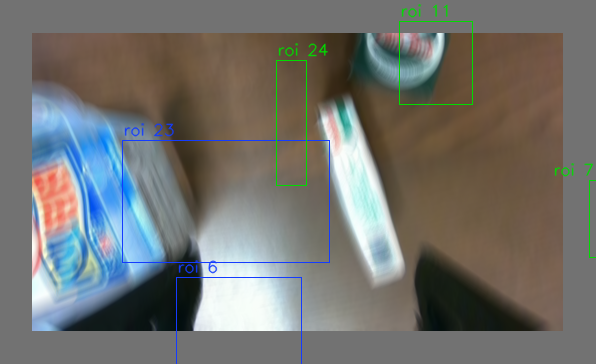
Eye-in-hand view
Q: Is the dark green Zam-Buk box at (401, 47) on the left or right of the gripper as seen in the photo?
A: right
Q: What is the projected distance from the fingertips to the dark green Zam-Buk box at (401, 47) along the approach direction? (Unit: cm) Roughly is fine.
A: 16cm
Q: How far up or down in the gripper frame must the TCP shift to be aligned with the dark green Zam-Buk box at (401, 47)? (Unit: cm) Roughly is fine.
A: 6cm up
